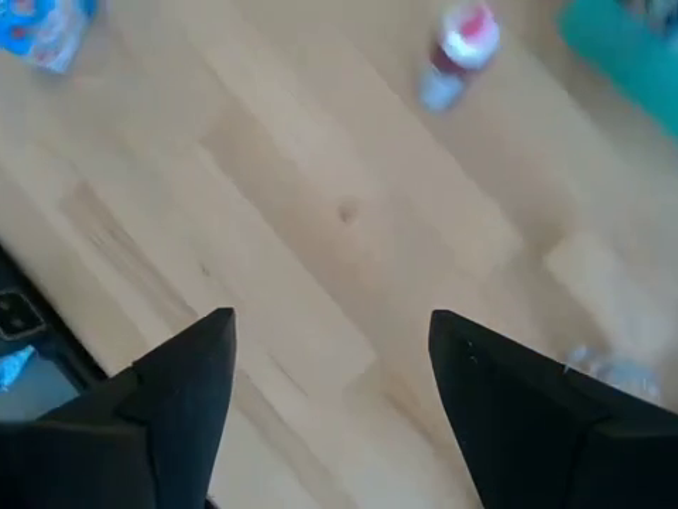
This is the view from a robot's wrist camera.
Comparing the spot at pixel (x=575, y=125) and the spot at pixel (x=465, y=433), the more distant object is the spot at pixel (x=575, y=125).
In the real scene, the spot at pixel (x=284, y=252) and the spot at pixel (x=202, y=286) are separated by 0.07m, point to point.
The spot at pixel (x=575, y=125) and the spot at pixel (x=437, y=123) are 0.10m apart.
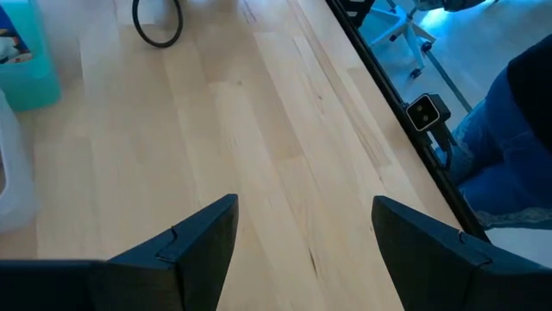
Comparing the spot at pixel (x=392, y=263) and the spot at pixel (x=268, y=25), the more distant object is the spot at pixel (x=268, y=25).
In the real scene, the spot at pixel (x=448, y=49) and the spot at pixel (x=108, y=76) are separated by 2.62m, point to point.
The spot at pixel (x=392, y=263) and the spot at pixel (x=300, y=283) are 0.22m apart.
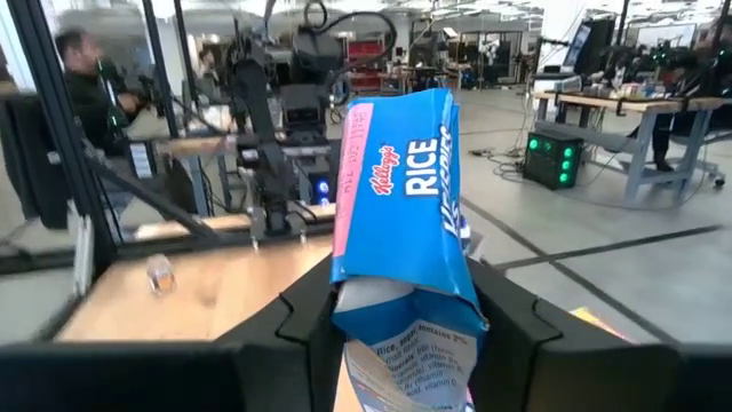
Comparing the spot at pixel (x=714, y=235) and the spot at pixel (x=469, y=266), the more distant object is the spot at pixel (x=714, y=235).
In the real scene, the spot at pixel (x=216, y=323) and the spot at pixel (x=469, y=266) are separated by 0.59m, point to point.
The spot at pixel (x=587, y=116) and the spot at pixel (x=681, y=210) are 1.10m apart.
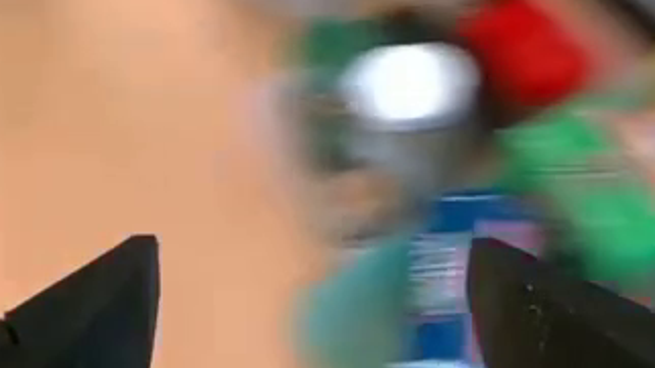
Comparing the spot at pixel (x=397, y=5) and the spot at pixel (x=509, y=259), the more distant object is the spot at pixel (x=397, y=5).
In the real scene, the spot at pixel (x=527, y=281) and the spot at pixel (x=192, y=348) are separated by 0.32m, point to point.
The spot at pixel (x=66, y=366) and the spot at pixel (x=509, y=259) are 0.06m apart.
